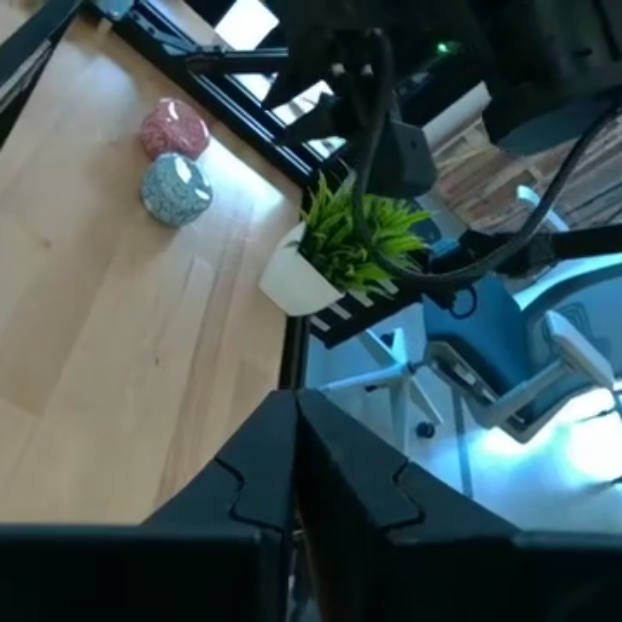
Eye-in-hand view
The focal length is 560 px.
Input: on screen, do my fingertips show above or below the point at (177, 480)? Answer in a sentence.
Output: In the photo, the fingertips are above the point at (177, 480).
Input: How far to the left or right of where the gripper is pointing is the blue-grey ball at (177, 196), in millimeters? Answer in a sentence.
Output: The lateral shift required before the jaws line up with the blue-grey ball at (177, 196) is 65 mm to the left.
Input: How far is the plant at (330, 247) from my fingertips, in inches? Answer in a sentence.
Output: The plant at (330, 247) lies roughly 15.9 in from the fingertips.
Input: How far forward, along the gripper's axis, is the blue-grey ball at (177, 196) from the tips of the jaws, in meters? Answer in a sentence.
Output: The axial distance from the jaws to the blue-grey ball at (177, 196) is 0.398 m.
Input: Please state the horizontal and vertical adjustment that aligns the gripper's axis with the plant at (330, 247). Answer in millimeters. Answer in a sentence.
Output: To center the plant at (330, 247) on the tool axis, the gripper moves 70 mm to the right and 57 mm down.
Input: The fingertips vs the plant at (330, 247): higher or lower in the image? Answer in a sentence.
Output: In the image, the fingertips appear lower than the plant at (330, 247).
